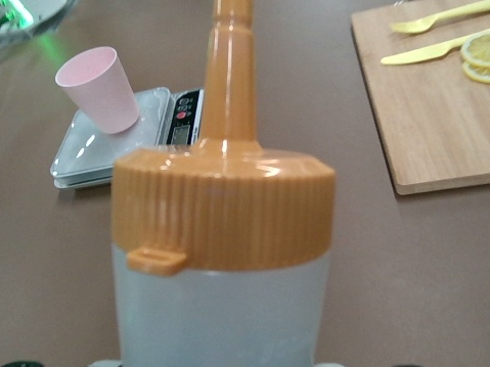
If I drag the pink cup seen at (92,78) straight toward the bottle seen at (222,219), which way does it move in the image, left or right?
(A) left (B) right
B
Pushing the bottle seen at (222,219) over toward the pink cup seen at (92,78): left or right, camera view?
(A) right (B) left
B
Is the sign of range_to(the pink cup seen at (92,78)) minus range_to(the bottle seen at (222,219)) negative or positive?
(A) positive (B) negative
A
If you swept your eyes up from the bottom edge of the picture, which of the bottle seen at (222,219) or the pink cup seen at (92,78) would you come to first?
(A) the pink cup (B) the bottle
B
